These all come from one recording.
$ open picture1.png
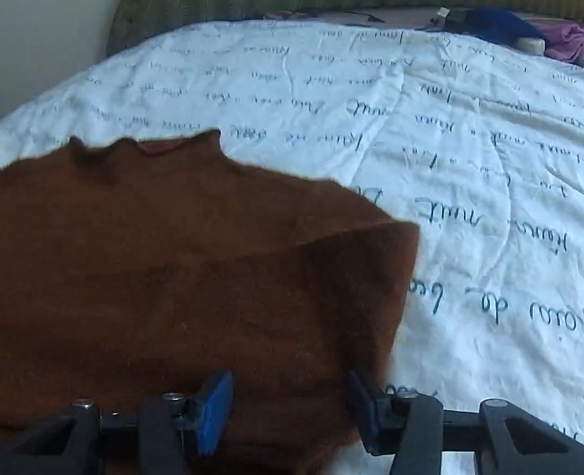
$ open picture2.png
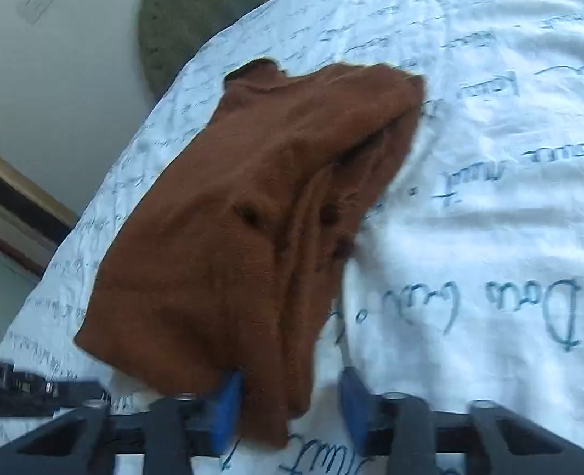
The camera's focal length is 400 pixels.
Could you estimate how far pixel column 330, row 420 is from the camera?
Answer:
The range from the camera to pixel column 330, row 420 is 153 mm.
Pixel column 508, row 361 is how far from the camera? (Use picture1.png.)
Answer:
From the lens, pixel column 508, row 361 is about 162 mm away.
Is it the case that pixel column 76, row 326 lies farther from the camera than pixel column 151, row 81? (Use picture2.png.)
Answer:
No.
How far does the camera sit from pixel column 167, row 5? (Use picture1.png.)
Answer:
Pixel column 167, row 5 lies at roughly 913 mm from the camera.
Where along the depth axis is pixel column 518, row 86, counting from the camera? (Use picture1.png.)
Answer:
From where the picture was taken, pixel column 518, row 86 is about 395 mm away.
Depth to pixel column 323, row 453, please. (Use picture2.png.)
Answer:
From where the picture was taken, pixel column 323, row 453 is about 145 mm away.
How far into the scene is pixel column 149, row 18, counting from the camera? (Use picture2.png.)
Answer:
The range from the camera to pixel column 149, row 18 is 1008 mm.
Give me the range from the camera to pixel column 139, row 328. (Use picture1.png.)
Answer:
From the lens, pixel column 139, row 328 is about 189 mm away.
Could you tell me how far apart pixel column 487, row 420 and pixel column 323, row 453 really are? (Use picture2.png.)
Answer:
The distance separating pixel column 487, row 420 and pixel column 323, row 453 is roughly 88 mm.
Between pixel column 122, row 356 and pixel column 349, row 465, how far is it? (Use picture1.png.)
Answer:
Pixel column 349, row 465 and pixel column 122, row 356 sit about 116 mm from each other.
